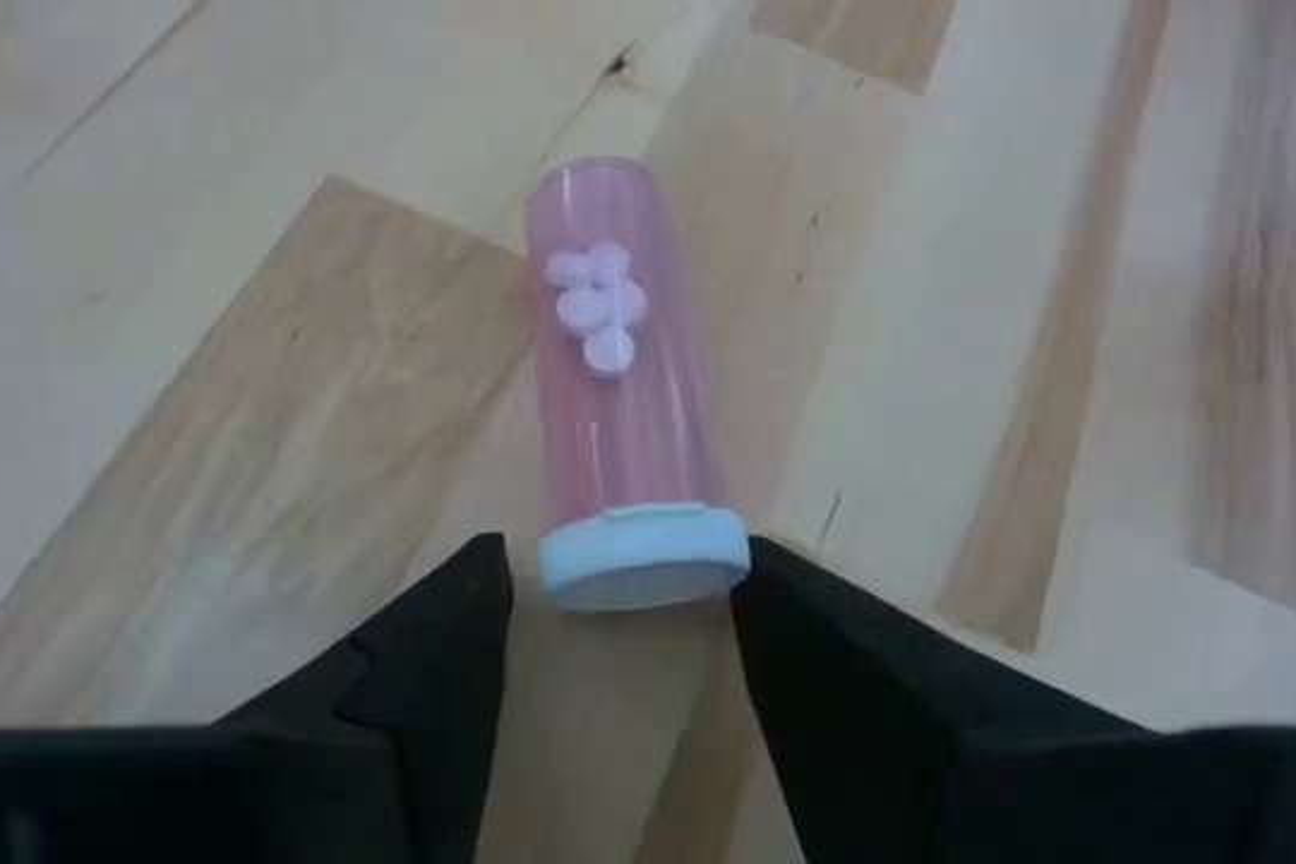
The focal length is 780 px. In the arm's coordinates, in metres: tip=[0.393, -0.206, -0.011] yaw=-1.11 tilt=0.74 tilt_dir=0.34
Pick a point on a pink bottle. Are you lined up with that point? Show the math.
Pink bottle: pixel (615, 380)
Where the gripper would land if lowered straight down: (617, 574)
Gap right in the picture ≈ -0.002 m
Gap up in the picture ≈ 0.023 m
Picture right, in the arm's axes = (cos(yaw), sin(yaw)) = (cos(-1.11), sin(-1.11)) = (0.445, -0.896)
Picture up, in the arm's axes = (-sin(yaw), cos(yaw)) = (0.896, 0.445)
Move = gap right × picture right + gap up × picture up = -0.002 × (0.445, -0.896) + 0.023 × (0.896, 0.445) = (0.020, 0.012) m
New position = tip + move = (0.393, -0.206) + (0.020, 0.012) = (0.413, -0.194) m
Distance to move = √(0.020² + 0.012²) = 0.023 m
Lined up (within 0.02 m)? 0.023 ≥ 0.02, so no
